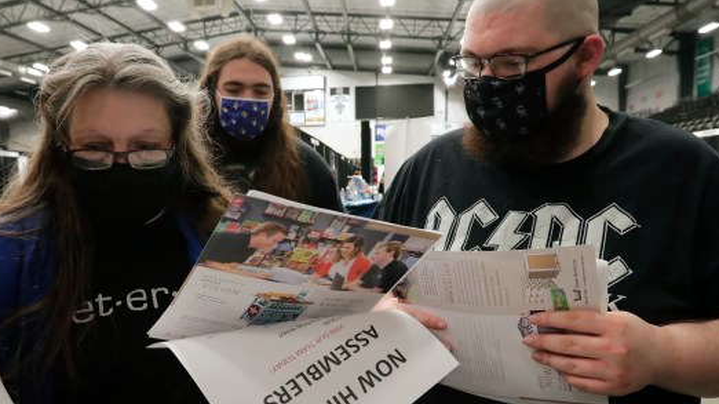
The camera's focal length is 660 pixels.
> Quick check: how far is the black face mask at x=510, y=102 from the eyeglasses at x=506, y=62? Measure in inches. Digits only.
1.6
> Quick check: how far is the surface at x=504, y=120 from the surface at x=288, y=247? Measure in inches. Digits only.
14.6
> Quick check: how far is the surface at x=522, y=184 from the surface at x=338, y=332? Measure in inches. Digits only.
12.8
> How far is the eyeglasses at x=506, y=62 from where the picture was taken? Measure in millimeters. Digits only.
693
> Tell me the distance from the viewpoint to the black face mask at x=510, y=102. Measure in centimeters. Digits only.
70.4
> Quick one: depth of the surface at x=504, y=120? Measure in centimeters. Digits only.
71.1
